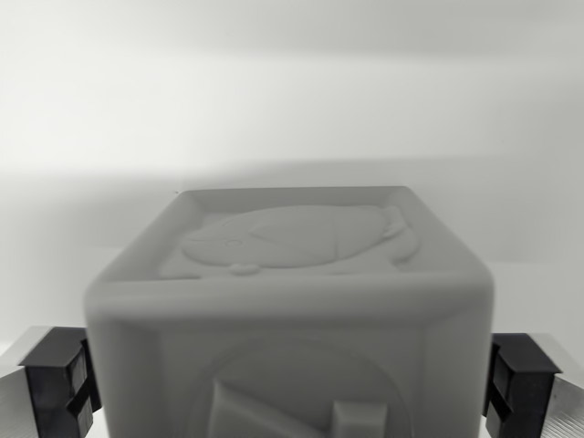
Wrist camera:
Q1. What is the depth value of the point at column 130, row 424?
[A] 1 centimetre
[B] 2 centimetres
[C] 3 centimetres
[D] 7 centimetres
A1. [D]

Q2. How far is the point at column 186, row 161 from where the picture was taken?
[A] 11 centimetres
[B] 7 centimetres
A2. [A]

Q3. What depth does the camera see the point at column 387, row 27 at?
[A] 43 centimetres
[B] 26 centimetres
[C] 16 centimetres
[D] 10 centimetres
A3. [D]

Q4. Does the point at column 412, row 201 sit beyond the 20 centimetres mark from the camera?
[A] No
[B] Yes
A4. [A]

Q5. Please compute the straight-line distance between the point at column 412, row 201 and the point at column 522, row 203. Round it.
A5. 3 centimetres

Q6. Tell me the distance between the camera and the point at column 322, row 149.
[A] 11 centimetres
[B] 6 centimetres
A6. [A]

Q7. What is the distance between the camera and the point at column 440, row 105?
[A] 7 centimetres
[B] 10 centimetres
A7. [B]

